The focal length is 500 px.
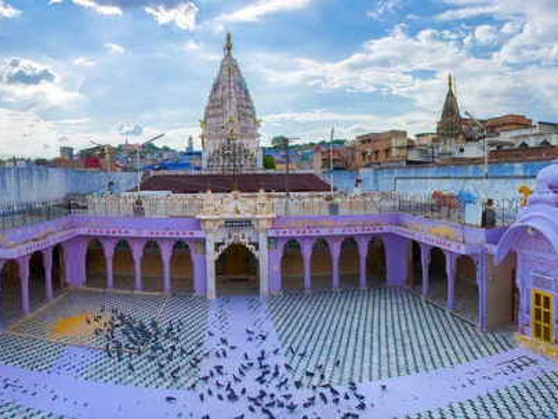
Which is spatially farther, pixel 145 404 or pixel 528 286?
pixel 528 286

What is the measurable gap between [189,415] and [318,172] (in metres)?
28.5

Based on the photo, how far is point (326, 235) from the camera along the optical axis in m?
18.0

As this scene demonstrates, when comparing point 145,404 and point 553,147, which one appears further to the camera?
point 553,147

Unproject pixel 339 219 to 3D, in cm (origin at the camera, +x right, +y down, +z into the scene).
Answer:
(213, 35, 1805)

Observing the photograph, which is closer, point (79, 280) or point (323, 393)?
point (323, 393)

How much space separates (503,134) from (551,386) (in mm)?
30967

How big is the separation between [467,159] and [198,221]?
16.3m

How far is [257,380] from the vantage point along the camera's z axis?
10.8 meters

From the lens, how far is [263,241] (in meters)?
17.9

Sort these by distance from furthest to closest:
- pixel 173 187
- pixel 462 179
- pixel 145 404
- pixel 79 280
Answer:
pixel 173 187, pixel 462 179, pixel 79 280, pixel 145 404

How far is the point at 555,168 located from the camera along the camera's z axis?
12.7 meters

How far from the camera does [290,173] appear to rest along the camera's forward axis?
1375 inches

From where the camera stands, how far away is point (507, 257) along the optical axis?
14287 millimetres

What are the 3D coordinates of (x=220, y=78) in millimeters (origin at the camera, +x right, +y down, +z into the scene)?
(-4955, -11006, 41358)

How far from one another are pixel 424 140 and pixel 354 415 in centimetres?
4711

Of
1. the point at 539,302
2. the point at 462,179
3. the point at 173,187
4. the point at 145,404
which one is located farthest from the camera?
the point at 173,187

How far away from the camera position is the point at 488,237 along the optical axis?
45.6ft

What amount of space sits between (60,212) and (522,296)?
15.4 meters

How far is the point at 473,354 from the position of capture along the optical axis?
1236 centimetres

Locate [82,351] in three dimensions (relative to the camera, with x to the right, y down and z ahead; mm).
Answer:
(-4974, 3596, 12182)

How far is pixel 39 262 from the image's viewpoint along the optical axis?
2116 cm

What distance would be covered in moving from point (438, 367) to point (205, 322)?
668 centimetres
